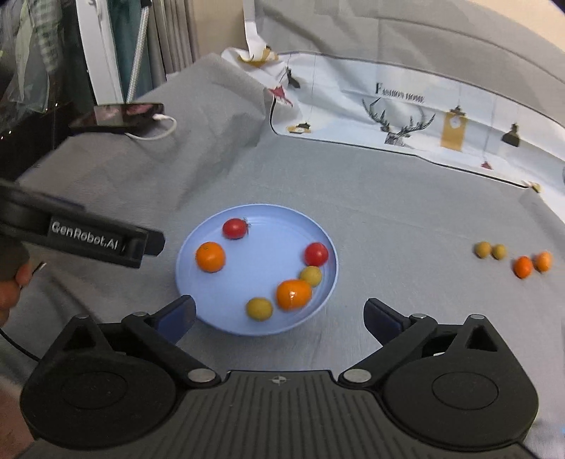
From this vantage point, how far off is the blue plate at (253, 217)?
389 mm
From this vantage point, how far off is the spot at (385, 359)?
64 mm
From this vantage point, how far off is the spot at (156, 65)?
718 mm
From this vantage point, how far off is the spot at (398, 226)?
395 mm
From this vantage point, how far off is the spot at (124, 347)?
77 mm
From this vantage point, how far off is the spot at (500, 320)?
267 mm
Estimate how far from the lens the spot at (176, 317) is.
106 mm
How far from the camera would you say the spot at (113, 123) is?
299 mm
